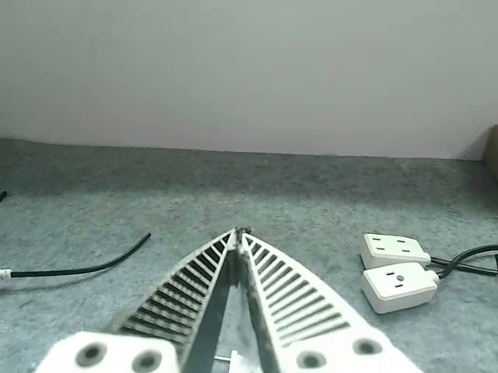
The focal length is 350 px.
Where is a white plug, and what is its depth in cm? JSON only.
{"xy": [401, 285], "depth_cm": 26.5}
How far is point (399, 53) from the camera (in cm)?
40.4
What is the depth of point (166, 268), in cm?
31.1
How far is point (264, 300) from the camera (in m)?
0.093
